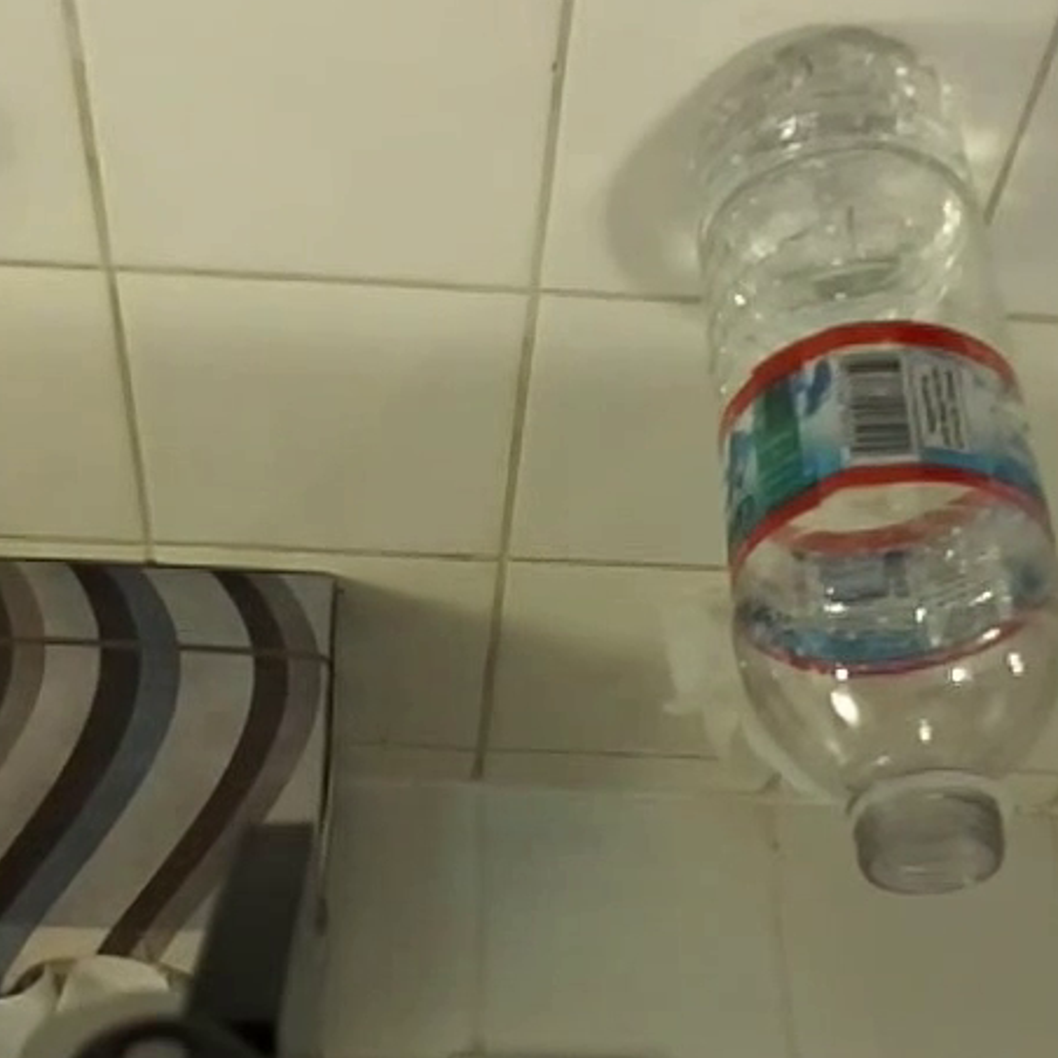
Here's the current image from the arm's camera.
Teleop here, how wide is the bottle near (897,623) so I can set the jaws? [centimetres] -> 5.8
